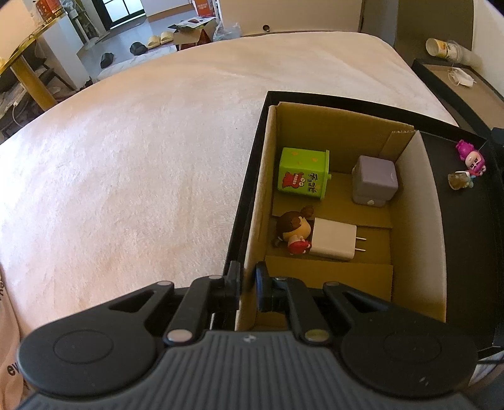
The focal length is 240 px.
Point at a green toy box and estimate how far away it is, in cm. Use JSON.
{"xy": [302, 174], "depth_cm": 21.8}
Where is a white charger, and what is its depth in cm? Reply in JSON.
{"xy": [333, 239], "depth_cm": 21.7}
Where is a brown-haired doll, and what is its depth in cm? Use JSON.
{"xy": [294, 228], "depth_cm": 21.8}
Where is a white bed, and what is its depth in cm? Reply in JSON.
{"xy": [141, 164], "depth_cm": 32.1}
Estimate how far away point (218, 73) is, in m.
0.396
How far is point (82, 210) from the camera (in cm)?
29.8
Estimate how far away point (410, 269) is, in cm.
16.8
